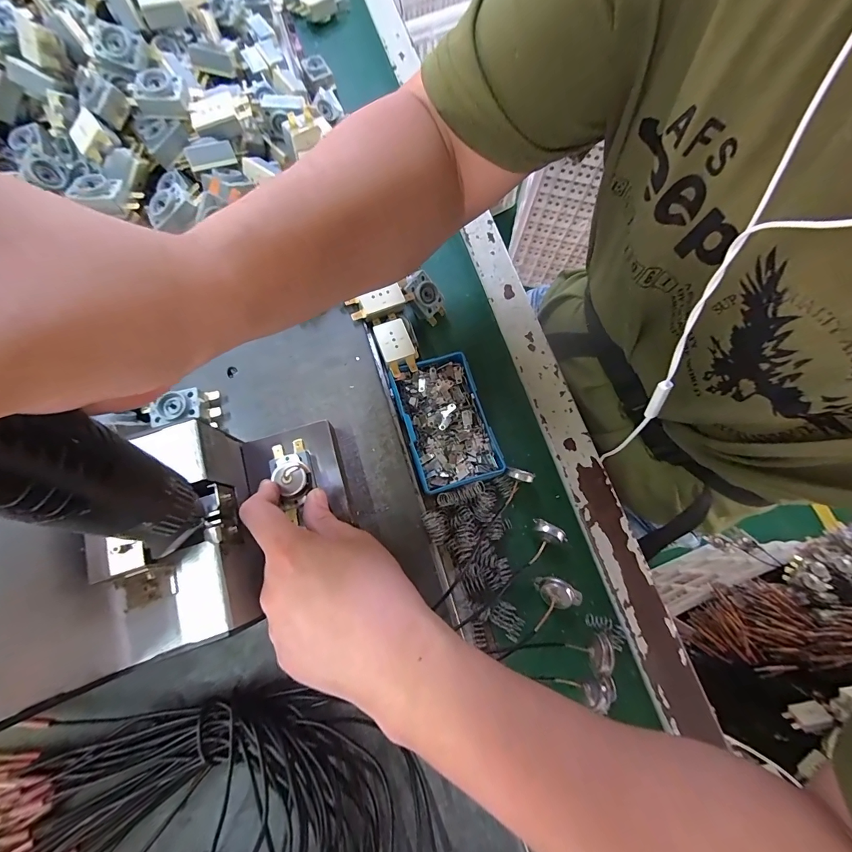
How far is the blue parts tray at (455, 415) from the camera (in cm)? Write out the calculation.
Edges: (422, 360), (464, 486)
Actual size: about 11.7 cm
Size in the image = sqrt((464 - 422)^2 + (486 - 360)^2) = 133 px
Focal length: about 380 px
Depth = focal length * actual size / size in the image = 380 * 11.7 / 133 = 33.4 cm
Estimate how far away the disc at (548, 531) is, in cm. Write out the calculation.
Edges: (533, 525), (567, 541)
Actual size: about 3.1 cm
Size in the image = sqrt((567 - 533)^2 + (541 - 525)^2) = 38 px
Depth = focal length * actual size / size in the image = 380 * 3.1 / 38 = 31.0 cm
